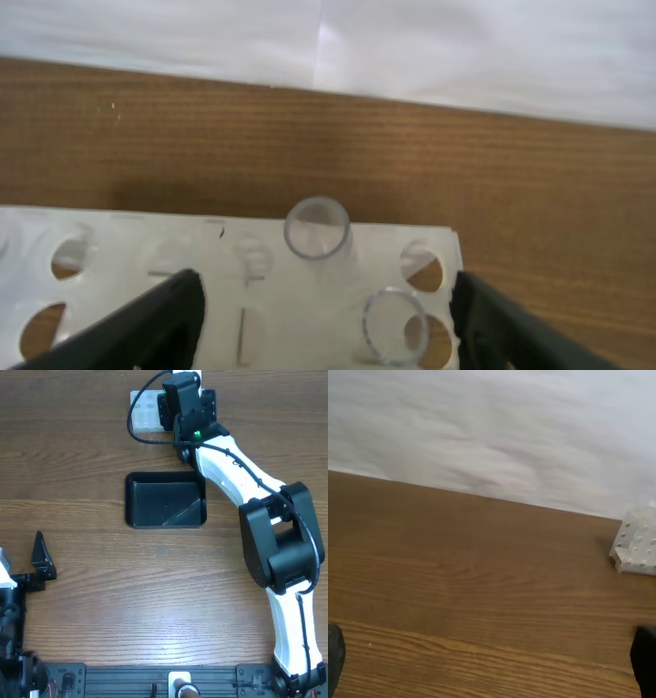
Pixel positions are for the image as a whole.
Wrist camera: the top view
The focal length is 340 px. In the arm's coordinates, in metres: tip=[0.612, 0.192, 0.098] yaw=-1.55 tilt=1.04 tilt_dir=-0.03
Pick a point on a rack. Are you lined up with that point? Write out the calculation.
Rack: pixel (121, 256)
Spot straight below the gripper: (323, 305)
Error right in the image: about -0.070 m
Error up in the image: about 0.011 m
Image right, in the arm's axes = (cos(yaw), sin(yaw)) = (cos(-1.55), sin(-1.55)) = (0.021, -1.000)
Image up, in the arm's axes = (-sin(yaw), cos(yaw)) = (1.000, 0.021)
Move = error right * image right + error up * image up = -0.070 * (0.021, -1.000) + 0.011 * (1.000, 0.021) = (0.010, 0.070) m
Goal = tip + move = (0.612, 0.192) + (0.010, 0.070) = (0.622, 0.262) m
Length of the move = sqrt(0.010^2 + 0.070^2) = 0.071 m
Lined up (within 0.02 m)? 0.071 >= 0.02, so no
